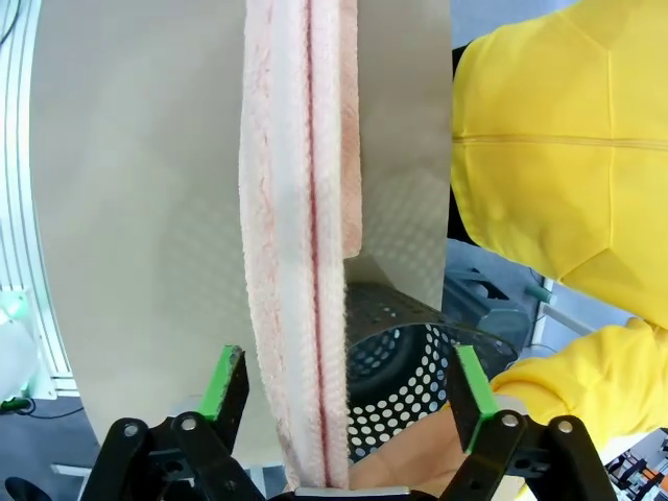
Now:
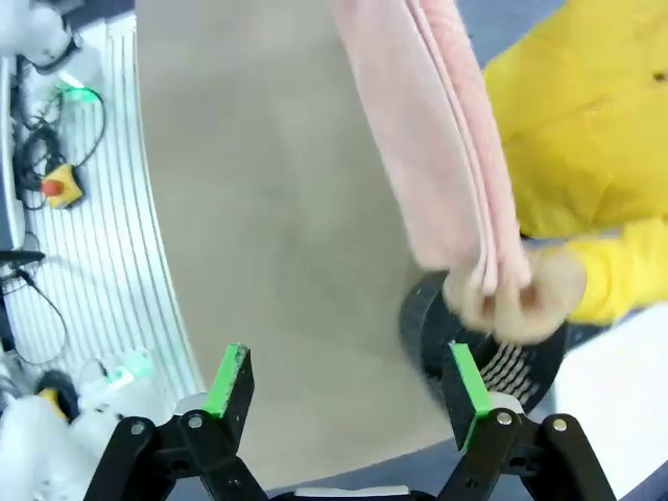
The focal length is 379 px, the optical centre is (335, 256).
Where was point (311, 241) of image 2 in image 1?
[207, 215]
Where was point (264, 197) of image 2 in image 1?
[158, 147]
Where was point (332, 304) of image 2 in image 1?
[220, 296]
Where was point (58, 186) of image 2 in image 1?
out of view
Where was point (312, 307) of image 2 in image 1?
[195, 295]
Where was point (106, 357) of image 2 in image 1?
out of view
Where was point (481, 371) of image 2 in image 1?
[381, 402]
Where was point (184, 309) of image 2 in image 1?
[50, 270]
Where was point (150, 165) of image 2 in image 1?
[34, 83]
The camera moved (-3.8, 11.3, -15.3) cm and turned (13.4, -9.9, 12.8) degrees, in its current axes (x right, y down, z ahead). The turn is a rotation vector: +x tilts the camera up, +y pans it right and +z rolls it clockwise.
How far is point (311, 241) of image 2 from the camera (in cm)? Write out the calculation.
Match in image 1: (207, 215)
Lens distortion: small
With the camera's turn undone = (207, 215) rotated by (-13.4, 9.9, -12.8) degrees = (280, 325)
Shift in y = 325 − 241 = 84 px
Pixels from centre = 325 − 256 = 69 px
Depth = (focal length × move down − pixels from centre × move ahead) ÷ shift = (379 × 11.3 − 69 × (-15.3)) ÷ 84 = (4282.7 − (-1055.7)) ÷ 84 = 5338.4 ÷ 84 = 63.6 cm
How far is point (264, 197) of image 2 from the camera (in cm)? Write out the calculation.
Match in image 1: (158, 147)
Lens distortion: too large to triangulate
Depth ≈ 63.2 cm
